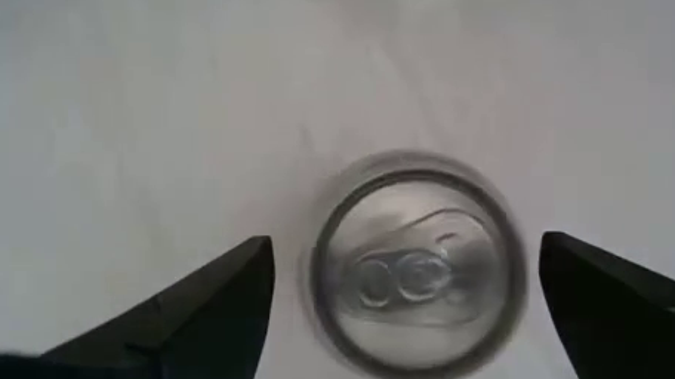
Depth estimate for the spot at pixel (533, 129), please. -> approximately 23.6 cm
Now find how far the spot at pixel (533, 129) is from the spot at pixel (68, 74). -> approximately 23.2 cm
How far into the scene is the spot at pixel (68, 74), counting from the camera? -> approximately 24.3 cm
the depth at the spot at pixel (28, 168)? -> approximately 24.1 cm
